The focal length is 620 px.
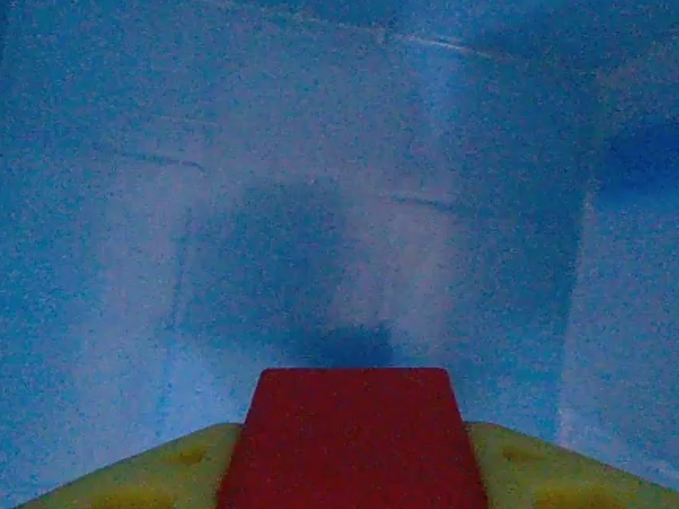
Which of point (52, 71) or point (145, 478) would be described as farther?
point (52, 71)

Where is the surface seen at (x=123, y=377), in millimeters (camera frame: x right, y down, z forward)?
(-43, 24, 123)

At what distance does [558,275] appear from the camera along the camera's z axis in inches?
5.22

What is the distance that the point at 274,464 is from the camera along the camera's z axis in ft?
0.251

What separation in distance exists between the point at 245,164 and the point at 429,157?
3.8 cm

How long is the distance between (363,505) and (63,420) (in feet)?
0.255

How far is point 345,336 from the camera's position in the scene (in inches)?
5.03

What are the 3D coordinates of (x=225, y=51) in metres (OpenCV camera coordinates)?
(-0.023, -0.041, 0.123)

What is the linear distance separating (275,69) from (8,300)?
7.0 centimetres

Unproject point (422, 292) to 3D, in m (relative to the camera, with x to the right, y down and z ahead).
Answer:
(0.017, 0.008, 0.129)

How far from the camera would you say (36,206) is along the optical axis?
120mm

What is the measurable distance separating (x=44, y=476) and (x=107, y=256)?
45mm

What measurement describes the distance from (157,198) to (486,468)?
8.1 centimetres

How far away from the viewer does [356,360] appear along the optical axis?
0.421 ft

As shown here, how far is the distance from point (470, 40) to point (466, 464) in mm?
85

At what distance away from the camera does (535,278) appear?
0.433 feet

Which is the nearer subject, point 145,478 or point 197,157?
point 145,478

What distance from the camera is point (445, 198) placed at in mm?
129

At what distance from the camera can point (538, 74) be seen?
0.130 meters

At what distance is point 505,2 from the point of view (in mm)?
108

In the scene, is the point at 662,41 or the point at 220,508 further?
the point at 662,41
